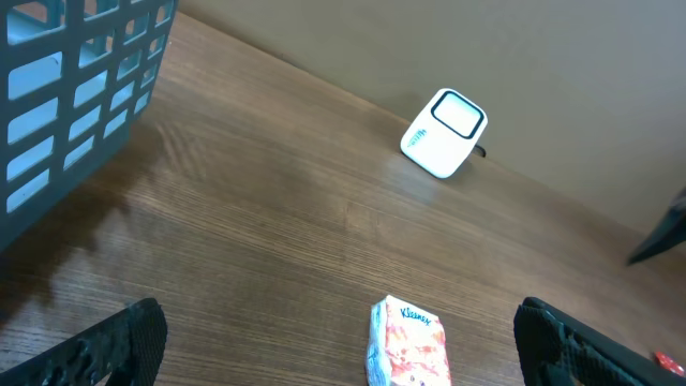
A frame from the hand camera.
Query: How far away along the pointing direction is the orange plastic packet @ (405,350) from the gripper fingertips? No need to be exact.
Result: Approximately 10 cm.
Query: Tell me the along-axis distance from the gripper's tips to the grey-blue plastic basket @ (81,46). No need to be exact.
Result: I'd say 9 cm.
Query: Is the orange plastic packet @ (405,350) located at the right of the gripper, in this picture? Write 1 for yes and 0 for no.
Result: 1
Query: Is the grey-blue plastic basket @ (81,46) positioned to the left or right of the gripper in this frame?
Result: From what I can see, left.
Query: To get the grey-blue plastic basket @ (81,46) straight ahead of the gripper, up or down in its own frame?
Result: You'd move up.
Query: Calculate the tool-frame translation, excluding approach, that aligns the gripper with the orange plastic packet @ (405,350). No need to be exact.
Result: You'd move 4 cm to the right and 13 cm down.
